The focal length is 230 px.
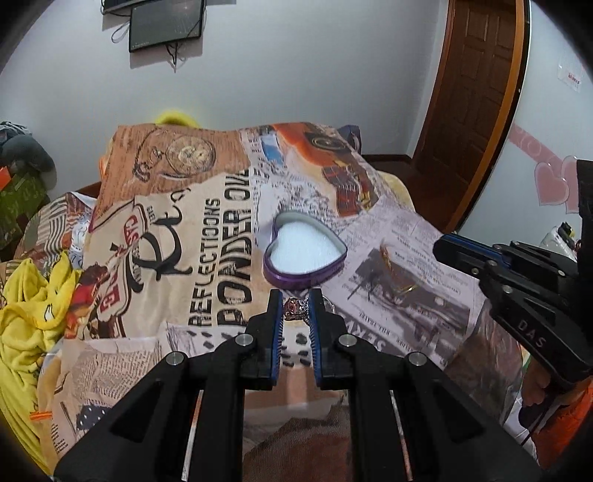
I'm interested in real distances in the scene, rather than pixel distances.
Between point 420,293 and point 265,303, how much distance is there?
7.67 inches

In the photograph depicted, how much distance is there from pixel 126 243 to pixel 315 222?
0.352 meters

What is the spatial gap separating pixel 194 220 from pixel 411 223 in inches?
14.03

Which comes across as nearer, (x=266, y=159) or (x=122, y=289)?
(x=122, y=289)

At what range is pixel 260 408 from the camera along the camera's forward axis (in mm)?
135

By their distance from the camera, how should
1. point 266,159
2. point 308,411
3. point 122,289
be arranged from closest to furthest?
point 308,411 < point 122,289 < point 266,159

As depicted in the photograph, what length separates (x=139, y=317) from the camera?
0.188 m

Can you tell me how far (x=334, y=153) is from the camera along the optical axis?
64.1 cm

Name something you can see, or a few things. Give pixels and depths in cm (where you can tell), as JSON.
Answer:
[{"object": "ring", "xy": [295, 310]}, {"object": "heart tin", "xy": [305, 256], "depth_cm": 27.5}]

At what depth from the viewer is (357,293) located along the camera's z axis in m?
0.262

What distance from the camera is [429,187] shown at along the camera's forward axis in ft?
5.887

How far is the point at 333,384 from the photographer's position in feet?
0.210

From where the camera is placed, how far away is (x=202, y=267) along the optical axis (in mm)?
257

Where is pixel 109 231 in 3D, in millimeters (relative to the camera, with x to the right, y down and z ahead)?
(-394, -16, 358)

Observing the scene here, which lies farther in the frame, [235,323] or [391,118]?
[391,118]

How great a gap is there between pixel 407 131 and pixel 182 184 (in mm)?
2136

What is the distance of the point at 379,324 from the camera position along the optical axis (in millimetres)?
228

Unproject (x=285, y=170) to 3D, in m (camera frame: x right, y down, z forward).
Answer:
(-0.027, -0.167, 0.541)
